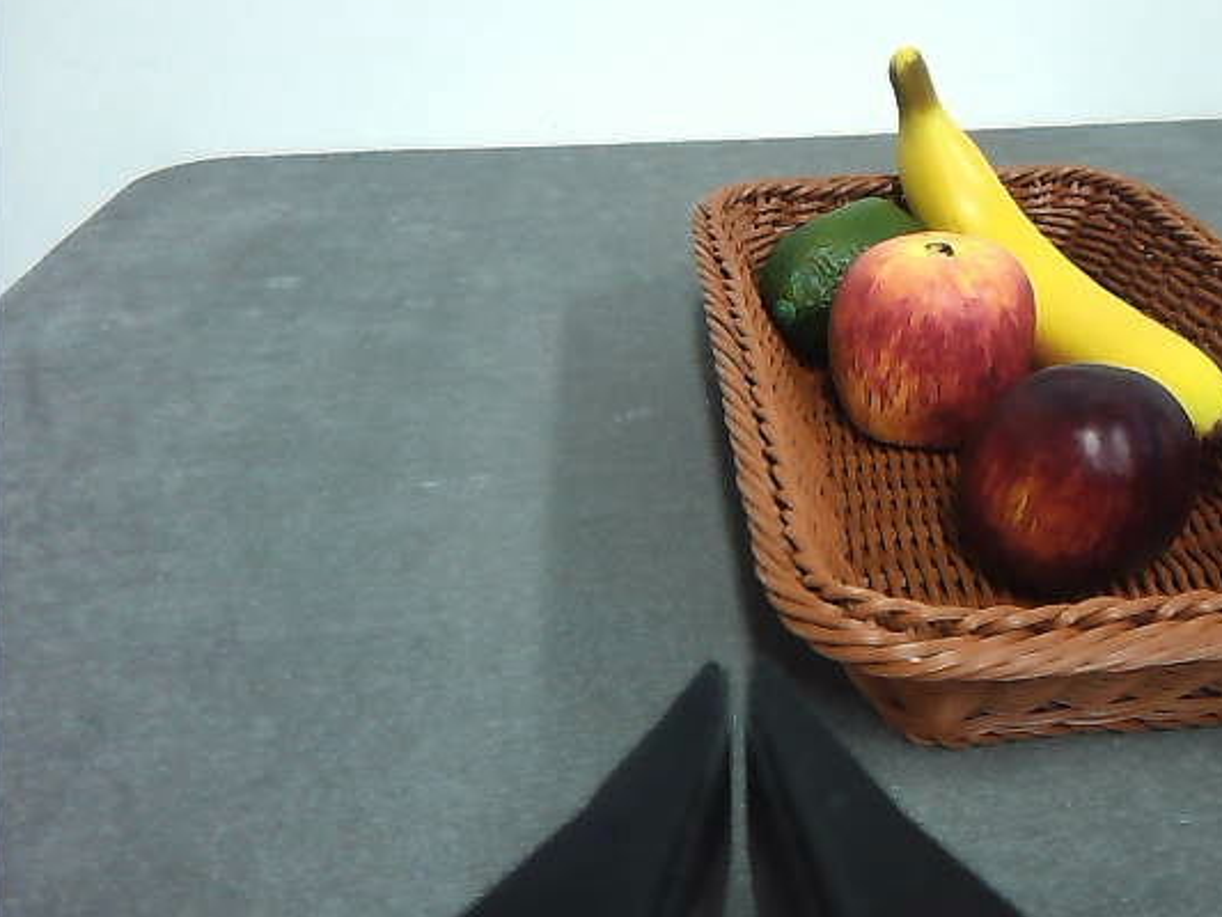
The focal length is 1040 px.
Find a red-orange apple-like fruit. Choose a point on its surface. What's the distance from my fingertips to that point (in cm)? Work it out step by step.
Where the fingertips would meet: pixel (747, 691), depth ≈ 12.3 cm
Red-orange apple-like fruit: pixel (934, 312), depth ≈ 32.9 cm
Ahead = object depth - fingertip depth = 32.9 - 12.3 = 20.6 cm
Right of the fingertips ≈ 6.1 cm
Down from the fingertips ≈ -7.0 cm
Straight-line distance = √(ahead² + right² + down²) = √(20.6² + 6.1² + (-7.0)²) = 22.6 cm
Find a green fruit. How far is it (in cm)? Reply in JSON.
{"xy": [805, 267], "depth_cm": 39.4}
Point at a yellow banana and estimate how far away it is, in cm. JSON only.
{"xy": [948, 177], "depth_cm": 41.2}
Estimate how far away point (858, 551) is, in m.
0.32
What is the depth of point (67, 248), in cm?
55.2
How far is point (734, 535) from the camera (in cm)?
34.2
